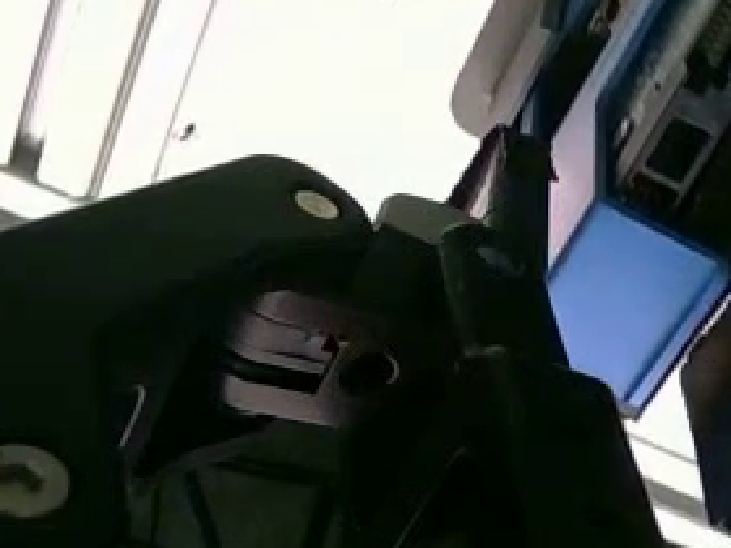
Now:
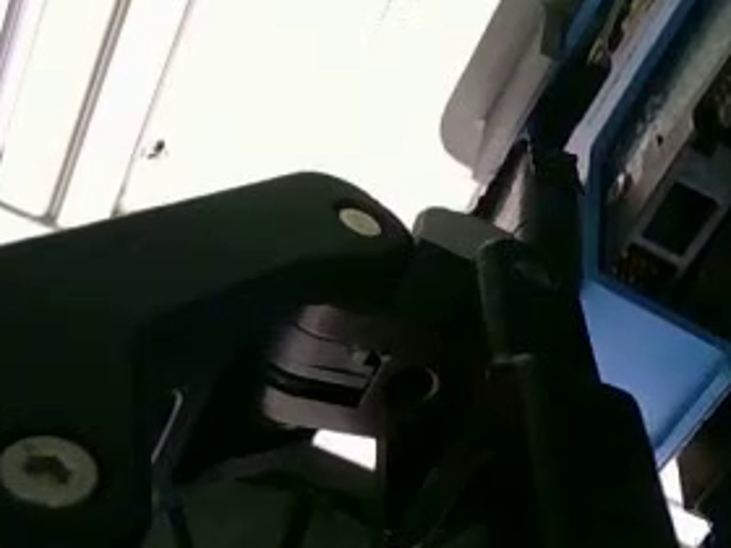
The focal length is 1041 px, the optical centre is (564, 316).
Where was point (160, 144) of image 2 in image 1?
[191, 127]
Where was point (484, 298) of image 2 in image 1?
moved
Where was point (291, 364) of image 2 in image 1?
moved
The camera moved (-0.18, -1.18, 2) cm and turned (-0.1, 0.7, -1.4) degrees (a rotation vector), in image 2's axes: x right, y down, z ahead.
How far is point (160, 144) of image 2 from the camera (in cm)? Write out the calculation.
Match in image 1: (191, 127)
Lens distortion: small
With the camera's turn undone = (191, 127) rotated by (0.1, -0.7, 1.4) degrees = (181, 115)
Parallax in y = 115 - 144 = -29 px
Pixels from centre = 115 - 316 = -201 px
Depth = (focal length · move down - pixels from centre · move ahead) / parallax = (1041 · (-1.18) - (-201) · 2) / (-29) = (-1228.38 - (-402)) / (-29) = -826.38 / (-29) = 28.5 cm
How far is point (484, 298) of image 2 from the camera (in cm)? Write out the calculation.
Match in image 1: it moved, so can't triangulate
Estimated depth ≈ 10.6 cm
